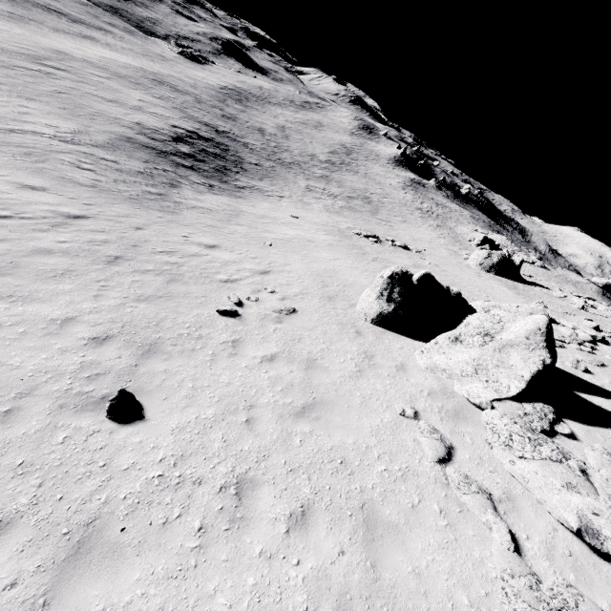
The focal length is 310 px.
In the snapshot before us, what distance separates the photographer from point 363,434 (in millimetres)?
6871

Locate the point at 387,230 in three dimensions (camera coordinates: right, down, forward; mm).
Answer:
(10212, -9376, 38219)

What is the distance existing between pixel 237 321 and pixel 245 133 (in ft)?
180

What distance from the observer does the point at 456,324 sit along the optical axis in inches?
448

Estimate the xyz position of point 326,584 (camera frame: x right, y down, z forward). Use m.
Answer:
(0.29, 3.95, 4.32)

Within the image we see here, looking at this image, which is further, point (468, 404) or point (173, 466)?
point (468, 404)

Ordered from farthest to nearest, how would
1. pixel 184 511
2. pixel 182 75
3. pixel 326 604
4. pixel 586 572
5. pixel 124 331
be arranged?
pixel 182 75, pixel 124 331, pixel 586 572, pixel 184 511, pixel 326 604

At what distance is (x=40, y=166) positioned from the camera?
15562mm

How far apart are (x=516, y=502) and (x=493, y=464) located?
840 millimetres

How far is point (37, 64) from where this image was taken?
1216 inches

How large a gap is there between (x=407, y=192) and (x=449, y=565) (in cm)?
7580

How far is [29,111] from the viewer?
2156cm

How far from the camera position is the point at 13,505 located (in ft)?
14.0

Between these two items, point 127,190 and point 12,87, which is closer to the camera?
point 127,190

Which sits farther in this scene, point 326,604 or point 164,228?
point 164,228

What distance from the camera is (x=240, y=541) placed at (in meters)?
4.57

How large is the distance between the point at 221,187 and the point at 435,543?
94.4ft

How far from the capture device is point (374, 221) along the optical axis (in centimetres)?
4150

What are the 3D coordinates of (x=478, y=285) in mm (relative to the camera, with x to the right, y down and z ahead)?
(12877, -1454, 22703)

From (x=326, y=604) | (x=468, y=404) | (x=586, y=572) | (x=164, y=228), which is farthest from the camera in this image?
(x=164, y=228)

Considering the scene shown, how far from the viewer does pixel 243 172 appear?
120 feet

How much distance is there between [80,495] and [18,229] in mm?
10392

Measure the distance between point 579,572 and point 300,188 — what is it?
43.9 meters
